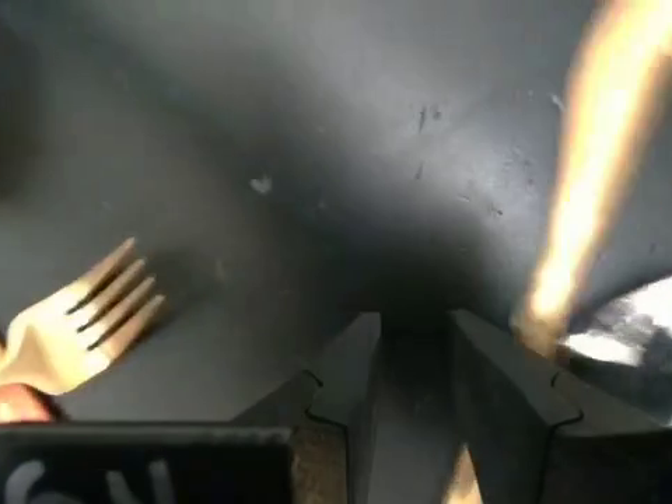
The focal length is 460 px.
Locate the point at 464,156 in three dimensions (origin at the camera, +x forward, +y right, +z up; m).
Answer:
(0.110, 0.032, 0.024)

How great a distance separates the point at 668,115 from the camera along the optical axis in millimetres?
100

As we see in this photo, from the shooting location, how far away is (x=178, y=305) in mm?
126

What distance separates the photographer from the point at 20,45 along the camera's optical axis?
0.134 meters

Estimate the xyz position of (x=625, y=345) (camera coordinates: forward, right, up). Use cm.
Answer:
(10.1, 6.8, -2.2)

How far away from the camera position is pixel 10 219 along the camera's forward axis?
0.136m

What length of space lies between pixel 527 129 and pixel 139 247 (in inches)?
4.17

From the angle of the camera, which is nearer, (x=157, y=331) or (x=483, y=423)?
(x=483, y=423)

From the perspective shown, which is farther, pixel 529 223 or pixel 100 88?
pixel 100 88

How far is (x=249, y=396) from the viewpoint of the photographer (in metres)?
0.122

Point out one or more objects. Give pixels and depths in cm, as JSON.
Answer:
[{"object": "knife", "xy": [599, 168], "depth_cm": 10.3}, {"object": "gold fork", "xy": [79, 336], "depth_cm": 12.9}]

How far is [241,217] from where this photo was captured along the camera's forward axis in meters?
0.122

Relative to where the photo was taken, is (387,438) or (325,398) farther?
(387,438)

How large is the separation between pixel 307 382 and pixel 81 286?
0.286 ft

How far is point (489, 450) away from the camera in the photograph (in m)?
0.078

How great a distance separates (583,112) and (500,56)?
0.024 meters

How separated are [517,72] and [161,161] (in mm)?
95

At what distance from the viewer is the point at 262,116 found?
120 mm
